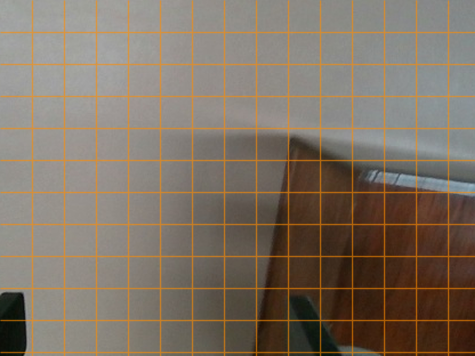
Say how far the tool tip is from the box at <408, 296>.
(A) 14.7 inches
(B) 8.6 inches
B
